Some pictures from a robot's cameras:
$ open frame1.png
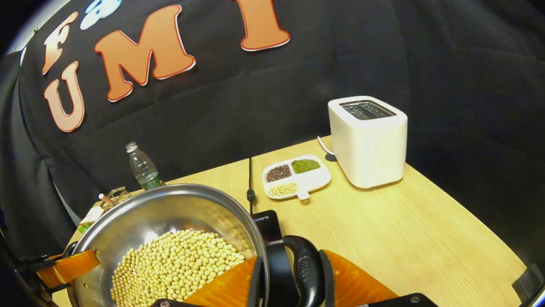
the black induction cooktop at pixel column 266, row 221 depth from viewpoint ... 13.2 inches
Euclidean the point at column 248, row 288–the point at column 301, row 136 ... 27.2 inches
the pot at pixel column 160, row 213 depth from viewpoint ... 9.9 inches
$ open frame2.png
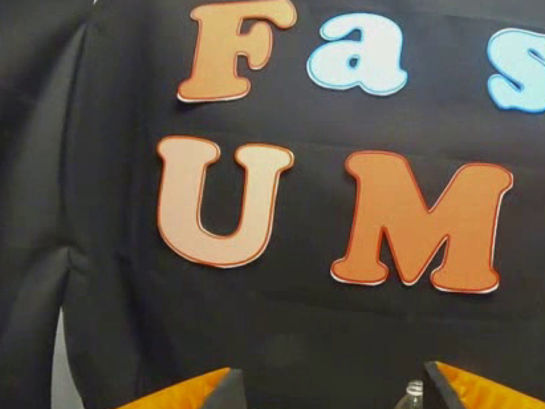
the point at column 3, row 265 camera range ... 29.6 inches
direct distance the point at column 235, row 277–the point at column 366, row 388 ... 16.3 inches
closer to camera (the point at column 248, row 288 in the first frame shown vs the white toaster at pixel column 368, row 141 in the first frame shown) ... the point at column 248, row 288 in the first frame shown
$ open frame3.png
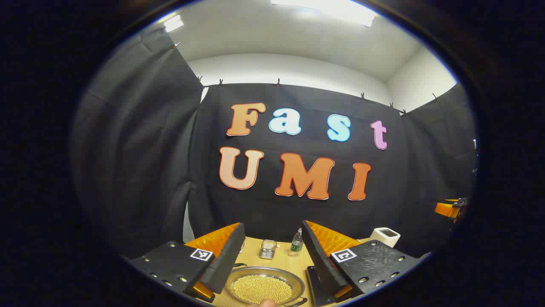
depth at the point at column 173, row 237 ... 22.3 inches
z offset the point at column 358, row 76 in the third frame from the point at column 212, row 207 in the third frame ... 14.3 inches
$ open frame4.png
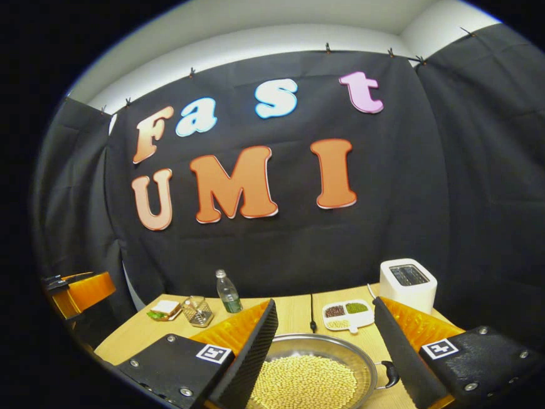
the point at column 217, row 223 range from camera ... 32.6 inches
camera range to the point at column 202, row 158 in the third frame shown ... 36.2 inches
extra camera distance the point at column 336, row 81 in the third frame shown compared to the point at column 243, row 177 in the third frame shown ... 14.1 inches
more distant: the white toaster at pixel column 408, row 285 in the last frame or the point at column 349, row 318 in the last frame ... the point at column 349, row 318 in the last frame
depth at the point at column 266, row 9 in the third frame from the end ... 36.1 inches
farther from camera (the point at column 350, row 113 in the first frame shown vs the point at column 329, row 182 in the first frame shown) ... the point at column 329, row 182 in the first frame shown
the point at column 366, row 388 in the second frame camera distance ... 34.2 inches
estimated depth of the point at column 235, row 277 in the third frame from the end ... 36.9 inches
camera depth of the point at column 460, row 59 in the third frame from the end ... 32.8 inches
